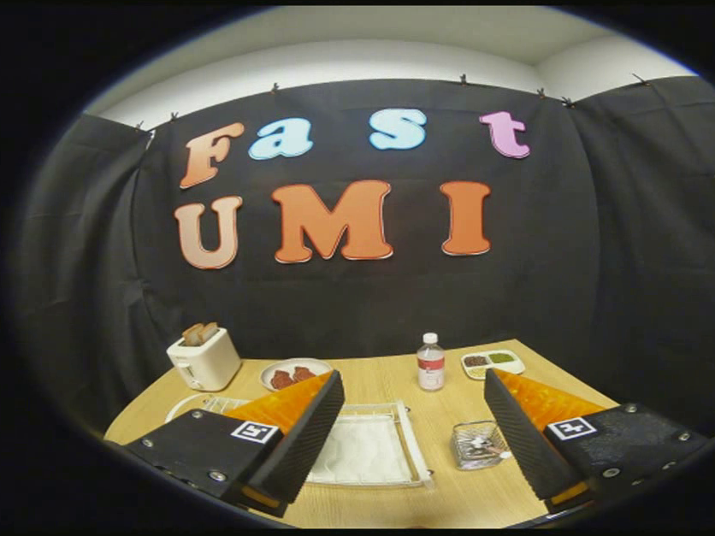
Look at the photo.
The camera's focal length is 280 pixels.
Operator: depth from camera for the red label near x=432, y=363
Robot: 55.1 centimeters
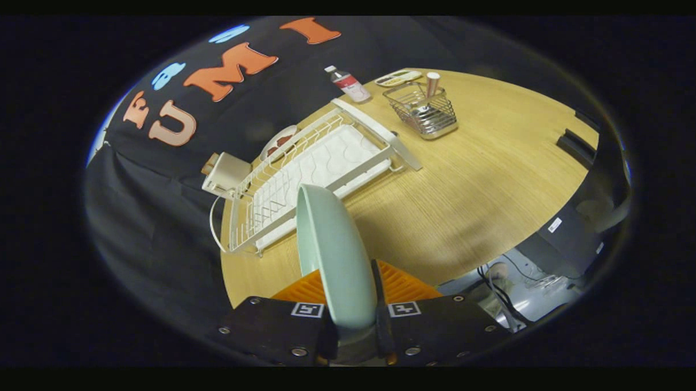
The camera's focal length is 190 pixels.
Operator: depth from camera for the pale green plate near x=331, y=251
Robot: 9.0 centimeters
